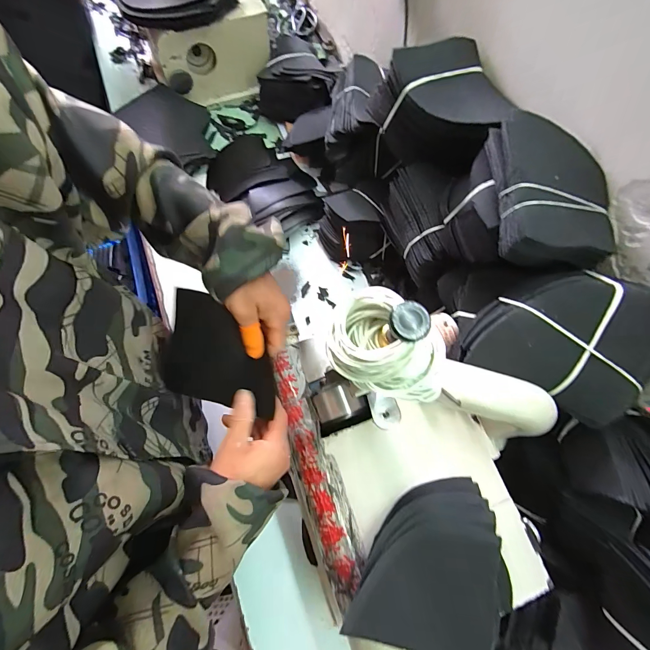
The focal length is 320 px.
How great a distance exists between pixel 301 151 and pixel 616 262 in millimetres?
518

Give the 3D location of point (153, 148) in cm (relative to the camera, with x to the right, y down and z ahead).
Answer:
(-16.2, -16.6, 29.8)

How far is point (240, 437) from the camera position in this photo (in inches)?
12.05

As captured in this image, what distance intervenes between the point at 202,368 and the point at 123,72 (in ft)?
2.54

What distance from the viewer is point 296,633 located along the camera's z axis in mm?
424

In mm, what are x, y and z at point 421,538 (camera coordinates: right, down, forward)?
(99, 220, 325)

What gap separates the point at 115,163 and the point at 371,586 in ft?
1.52

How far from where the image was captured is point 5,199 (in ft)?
0.78

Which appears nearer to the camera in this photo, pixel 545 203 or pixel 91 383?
pixel 91 383

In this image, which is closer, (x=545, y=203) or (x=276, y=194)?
(x=545, y=203)

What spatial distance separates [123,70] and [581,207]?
3.054 feet

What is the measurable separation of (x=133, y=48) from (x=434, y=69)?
73.5 centimetres

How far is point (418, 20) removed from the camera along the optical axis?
51.3 centimetres

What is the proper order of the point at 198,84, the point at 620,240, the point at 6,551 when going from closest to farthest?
1. the point at 6,551
2. the point at 620,240
3. the point at 198,84

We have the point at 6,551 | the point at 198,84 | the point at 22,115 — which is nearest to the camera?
the point at 6,551

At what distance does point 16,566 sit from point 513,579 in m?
0.41

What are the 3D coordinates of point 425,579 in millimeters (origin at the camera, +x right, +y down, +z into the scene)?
(100, 254, 316)

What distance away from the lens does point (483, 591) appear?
31.0cm

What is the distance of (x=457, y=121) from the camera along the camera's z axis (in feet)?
1.24

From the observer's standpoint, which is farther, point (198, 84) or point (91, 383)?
point (198, 84)

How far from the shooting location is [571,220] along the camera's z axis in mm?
309

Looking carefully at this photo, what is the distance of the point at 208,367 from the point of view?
0.37 metres

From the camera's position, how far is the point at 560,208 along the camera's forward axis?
30.8 cm
